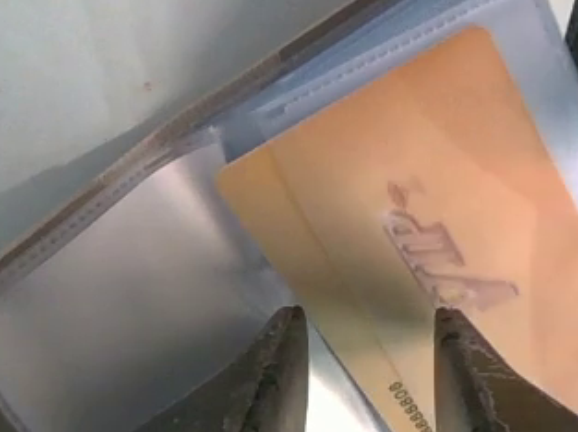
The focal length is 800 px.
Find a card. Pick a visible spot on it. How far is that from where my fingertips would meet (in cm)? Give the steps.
Where the fingertips would meet: pixel (368, 326), depth ~ 14.9 cm
Card: pixel (403, 205), depth ~ 14.1 cm
Ahead = object depth - fingertip depth = 14.1 - 14.9 = -0.8 cm
Right of the fingertips ~ 0.6 cm
Down from the fingertips ~ -2.2 cm
Distance = sqrt(ahead**2 + right**2 + down**2) = sqrt((-0.8)**2 + 0.6**2 + (-2.2)**2) = 2.4 cm
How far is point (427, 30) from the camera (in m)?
0.14
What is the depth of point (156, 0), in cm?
14.1
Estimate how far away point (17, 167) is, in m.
0.12
